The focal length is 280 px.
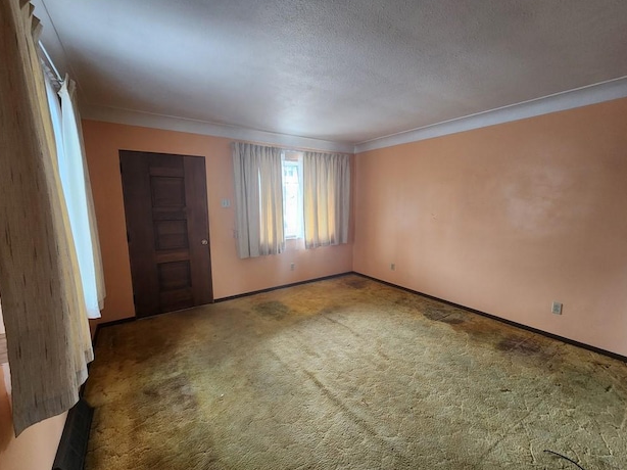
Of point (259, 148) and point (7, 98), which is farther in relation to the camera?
point (259, 148)

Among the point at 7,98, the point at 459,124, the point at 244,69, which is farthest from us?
the point at 459,124

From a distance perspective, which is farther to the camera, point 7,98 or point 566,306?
point 566,306

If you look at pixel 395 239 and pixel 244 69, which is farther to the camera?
pixel 395 239

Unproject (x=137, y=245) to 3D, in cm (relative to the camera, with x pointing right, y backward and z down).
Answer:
(-208, -330, 13)

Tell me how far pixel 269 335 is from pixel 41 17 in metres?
2.83

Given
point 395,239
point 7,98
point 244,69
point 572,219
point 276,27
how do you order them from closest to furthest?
1. point 7,98
2. point 276,27
3. point 244,69
4. point 572,219
5. point 395,239

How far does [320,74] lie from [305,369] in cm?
240

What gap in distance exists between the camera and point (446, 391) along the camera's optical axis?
2067 mm

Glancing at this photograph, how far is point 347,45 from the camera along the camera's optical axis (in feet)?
5.84

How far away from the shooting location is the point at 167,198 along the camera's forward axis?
3418mm

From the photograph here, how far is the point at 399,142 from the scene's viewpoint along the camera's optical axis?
418cm

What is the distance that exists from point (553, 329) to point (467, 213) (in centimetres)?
150

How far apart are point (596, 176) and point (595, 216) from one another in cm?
36

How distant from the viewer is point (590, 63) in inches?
78.7

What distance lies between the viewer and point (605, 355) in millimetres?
2519

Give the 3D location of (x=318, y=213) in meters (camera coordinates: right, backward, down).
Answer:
(0.08, -4.63, -0.36)

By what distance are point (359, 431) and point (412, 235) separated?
298 centimetres

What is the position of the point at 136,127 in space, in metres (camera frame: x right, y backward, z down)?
(-2.00, -3.17, -1.22)

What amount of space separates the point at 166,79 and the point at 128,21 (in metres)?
0.74

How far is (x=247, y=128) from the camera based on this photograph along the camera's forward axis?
150 inches

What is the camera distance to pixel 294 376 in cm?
226

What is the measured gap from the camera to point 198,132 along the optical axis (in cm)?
353
